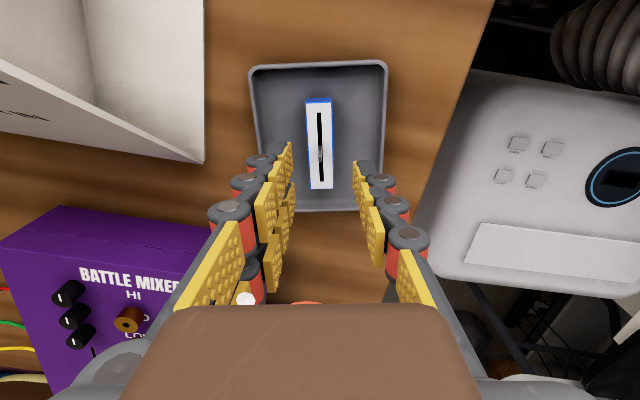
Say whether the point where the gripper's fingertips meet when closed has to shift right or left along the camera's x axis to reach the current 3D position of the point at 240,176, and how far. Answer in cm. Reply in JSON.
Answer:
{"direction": "left", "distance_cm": 3.6}

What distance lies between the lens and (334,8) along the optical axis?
0.21 meters

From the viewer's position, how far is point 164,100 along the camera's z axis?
235mm

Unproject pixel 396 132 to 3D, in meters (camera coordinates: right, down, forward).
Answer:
(0.063, -0.055, 0.246)

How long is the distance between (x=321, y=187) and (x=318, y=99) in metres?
0.07

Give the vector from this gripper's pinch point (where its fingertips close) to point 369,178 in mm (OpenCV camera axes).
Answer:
(24, -5, -13)

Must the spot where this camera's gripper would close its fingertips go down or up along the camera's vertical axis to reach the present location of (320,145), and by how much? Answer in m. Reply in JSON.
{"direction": "up", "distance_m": 0.035}

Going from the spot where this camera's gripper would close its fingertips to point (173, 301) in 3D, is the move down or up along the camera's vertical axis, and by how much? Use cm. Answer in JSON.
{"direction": "down", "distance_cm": 2.9}

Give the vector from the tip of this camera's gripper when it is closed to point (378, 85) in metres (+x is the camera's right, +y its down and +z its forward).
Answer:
(0.042, -0.080, 0.056)

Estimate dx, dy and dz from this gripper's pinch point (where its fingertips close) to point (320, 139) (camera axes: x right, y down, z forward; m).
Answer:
(-0.001, -0.040, 0.059)

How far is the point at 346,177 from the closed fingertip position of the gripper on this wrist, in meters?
0.10

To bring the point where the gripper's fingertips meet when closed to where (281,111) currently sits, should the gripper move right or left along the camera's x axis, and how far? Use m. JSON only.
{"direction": "left", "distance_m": 0.032}

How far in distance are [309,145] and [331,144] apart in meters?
0.02

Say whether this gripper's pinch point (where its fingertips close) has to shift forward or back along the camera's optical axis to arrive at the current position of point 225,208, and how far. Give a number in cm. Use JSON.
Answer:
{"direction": "back", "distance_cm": 6.6}

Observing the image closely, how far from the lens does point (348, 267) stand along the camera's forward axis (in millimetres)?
313

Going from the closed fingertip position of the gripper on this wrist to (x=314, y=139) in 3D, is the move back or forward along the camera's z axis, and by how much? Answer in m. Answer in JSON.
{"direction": "forward", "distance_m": 0.059}

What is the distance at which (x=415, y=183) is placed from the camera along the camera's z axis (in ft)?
0.88

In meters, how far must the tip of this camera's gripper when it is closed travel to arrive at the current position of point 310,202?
0.10

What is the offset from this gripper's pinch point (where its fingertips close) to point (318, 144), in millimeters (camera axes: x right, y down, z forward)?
(-3, -36, 60)
